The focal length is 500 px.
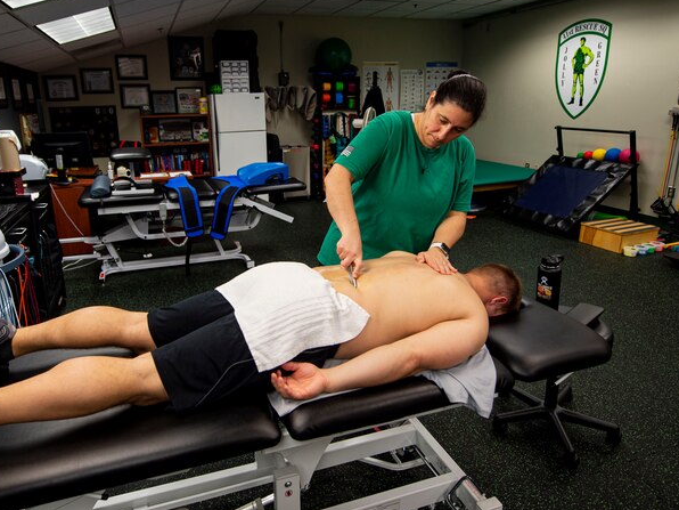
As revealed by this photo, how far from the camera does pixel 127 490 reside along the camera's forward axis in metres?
1.66

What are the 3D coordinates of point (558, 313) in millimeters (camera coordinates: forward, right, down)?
(1738, 732, 196)

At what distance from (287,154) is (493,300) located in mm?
5214

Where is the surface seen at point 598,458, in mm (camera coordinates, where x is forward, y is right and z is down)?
(1887, 940, 740)

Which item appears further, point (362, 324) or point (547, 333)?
point (547, 333)

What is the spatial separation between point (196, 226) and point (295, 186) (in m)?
0.79

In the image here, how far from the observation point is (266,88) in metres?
6.32

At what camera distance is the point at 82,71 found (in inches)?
214

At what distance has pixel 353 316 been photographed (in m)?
1.31

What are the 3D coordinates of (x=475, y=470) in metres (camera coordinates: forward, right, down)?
(1.79, 0.48, 0.76)

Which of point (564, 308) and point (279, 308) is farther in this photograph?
point (564, 308)

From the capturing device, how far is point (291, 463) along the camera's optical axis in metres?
1.22

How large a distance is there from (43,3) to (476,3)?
4.96 metres

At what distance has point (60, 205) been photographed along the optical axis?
375cm

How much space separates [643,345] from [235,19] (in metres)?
5.43

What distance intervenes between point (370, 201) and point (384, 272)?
0.32 m

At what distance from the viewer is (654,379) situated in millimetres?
2408

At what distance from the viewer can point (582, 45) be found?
18.3 feet

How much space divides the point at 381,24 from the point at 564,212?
362 cm

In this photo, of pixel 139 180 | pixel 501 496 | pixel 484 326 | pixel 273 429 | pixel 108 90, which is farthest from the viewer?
pixel 108 90

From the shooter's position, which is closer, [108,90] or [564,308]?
[564,308]

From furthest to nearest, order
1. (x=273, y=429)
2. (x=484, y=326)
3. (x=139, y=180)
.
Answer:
(x=139, y=180) > (x=484, y=326) > (x=273, y=429)

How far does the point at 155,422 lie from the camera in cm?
110
